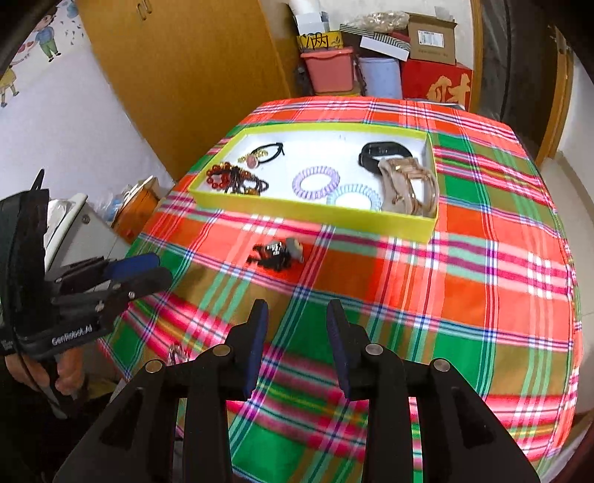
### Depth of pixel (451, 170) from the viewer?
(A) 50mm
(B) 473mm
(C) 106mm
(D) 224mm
D

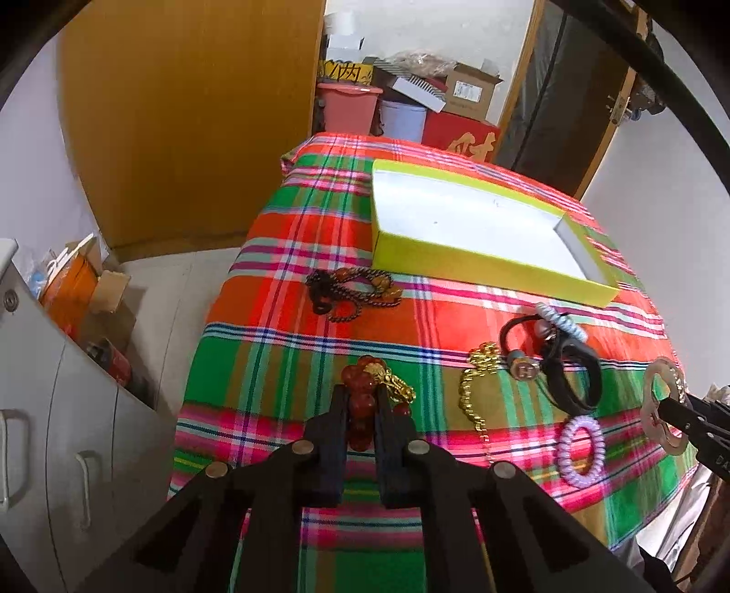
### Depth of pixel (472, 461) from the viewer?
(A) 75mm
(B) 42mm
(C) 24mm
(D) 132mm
D

